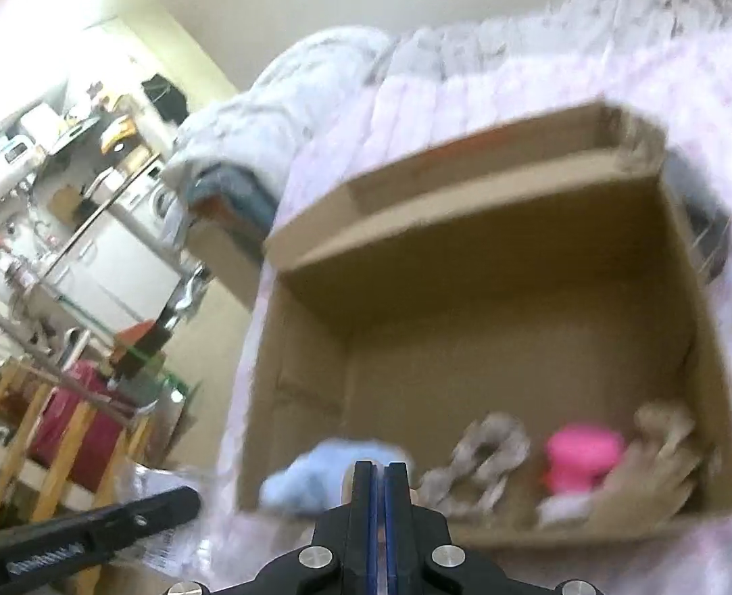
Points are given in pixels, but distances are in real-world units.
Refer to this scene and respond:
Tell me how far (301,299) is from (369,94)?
0.68 meters

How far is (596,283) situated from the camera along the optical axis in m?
0.28

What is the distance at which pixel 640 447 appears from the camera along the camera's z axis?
0.661 feet

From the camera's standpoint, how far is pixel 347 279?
0.32 m

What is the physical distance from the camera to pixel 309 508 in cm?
21.6

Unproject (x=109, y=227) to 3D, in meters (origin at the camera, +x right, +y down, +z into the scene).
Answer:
(-1.696, -0.535, 2.374)

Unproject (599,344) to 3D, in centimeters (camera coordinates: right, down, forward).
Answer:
(16.3, 2.7, 25.7)

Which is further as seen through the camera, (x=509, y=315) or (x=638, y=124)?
(x=509, y=315)

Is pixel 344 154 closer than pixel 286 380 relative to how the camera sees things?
No

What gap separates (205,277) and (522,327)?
2.52m

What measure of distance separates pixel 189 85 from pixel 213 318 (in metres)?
2.33

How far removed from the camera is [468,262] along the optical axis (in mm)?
285

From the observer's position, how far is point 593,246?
246mm

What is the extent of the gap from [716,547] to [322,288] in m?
0.33

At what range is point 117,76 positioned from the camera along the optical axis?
8.128 ft

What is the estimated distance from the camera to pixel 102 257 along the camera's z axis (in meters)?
2.29

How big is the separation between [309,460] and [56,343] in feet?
8.62

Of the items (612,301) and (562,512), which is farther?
(612,301)

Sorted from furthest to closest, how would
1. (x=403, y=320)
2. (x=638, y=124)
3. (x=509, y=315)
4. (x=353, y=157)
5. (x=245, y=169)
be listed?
1. (x=353, y=157)
2. (x=245, y=169)
3. (x=403, y=320)
4. (x=509, y=315)
5. (x=638, y=124)

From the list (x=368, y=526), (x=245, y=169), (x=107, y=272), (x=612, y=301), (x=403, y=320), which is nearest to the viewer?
(x=368, y=526)

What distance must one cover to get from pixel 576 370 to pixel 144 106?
342.0 centimetres

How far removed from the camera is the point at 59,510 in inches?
42.87

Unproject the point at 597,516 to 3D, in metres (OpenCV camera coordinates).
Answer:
(0.127, 0.114, 0.176)
